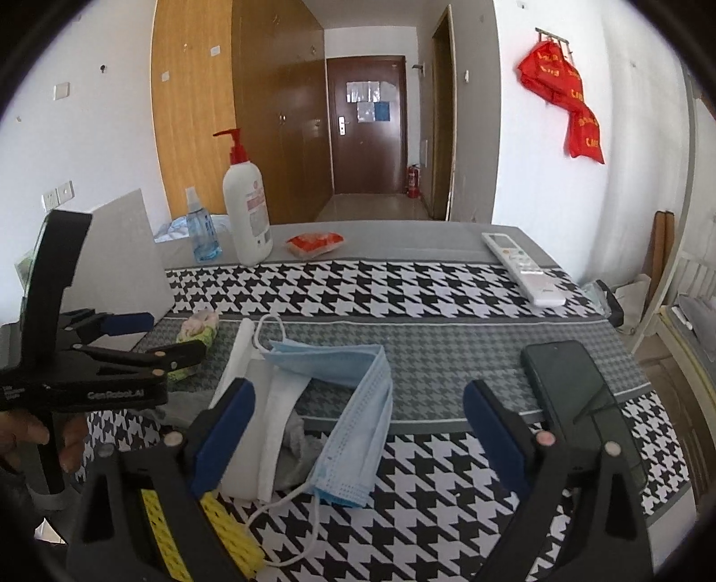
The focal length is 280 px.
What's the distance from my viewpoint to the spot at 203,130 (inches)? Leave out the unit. 42.0
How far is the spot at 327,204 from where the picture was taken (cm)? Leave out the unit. 323.2
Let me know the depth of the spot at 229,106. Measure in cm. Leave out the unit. 99.7
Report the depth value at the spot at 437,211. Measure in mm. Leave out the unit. 2600
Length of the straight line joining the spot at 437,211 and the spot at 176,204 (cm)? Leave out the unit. 232.5
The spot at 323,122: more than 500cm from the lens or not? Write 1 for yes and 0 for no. 0
